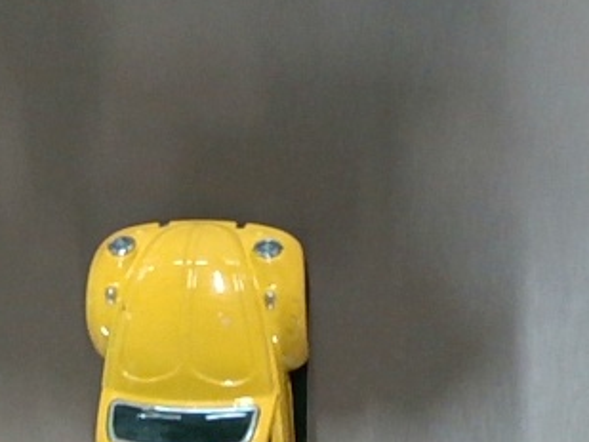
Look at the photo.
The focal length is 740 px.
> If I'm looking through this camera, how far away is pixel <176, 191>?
I'd estimate 167 mm.
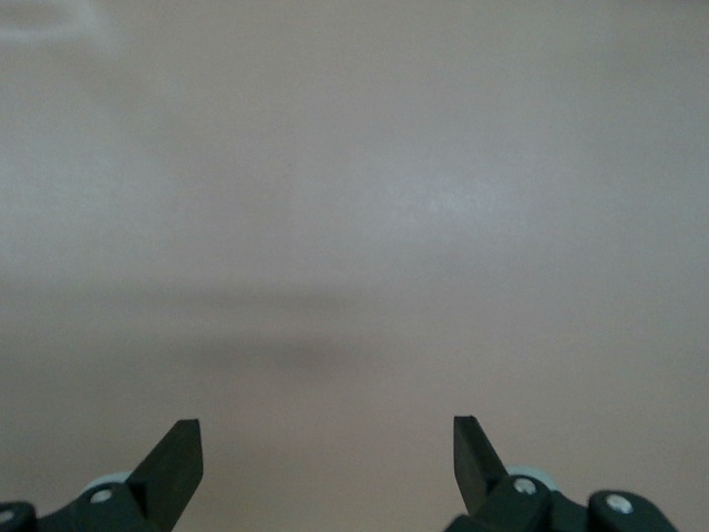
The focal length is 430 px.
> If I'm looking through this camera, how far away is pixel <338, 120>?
I'd estimate 603 mm.
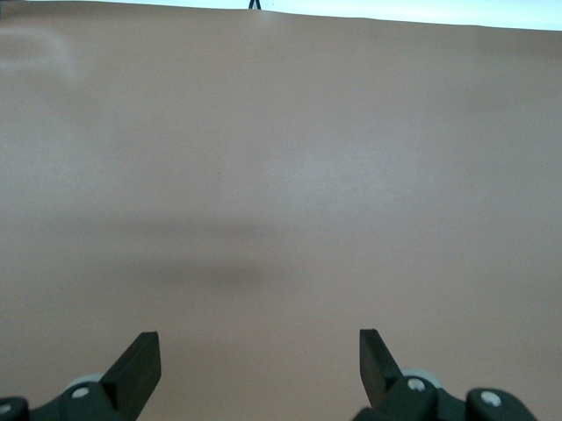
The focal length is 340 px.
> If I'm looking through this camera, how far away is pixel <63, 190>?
I'd estimate 602 mm.
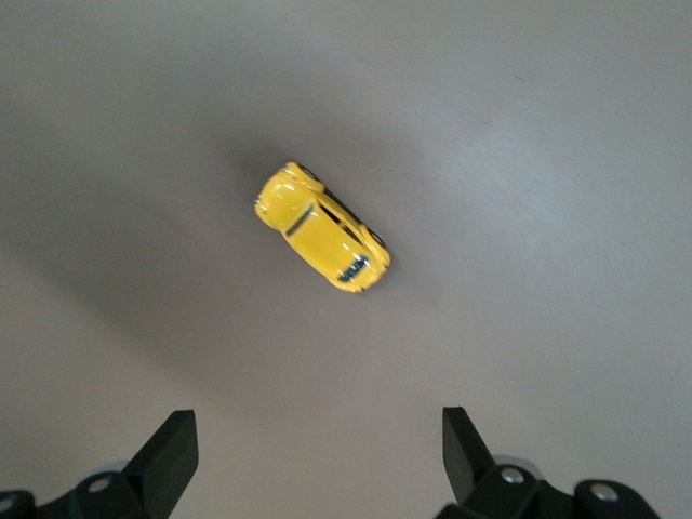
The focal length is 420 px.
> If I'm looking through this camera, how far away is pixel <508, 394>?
I'd estimate 323 mm.
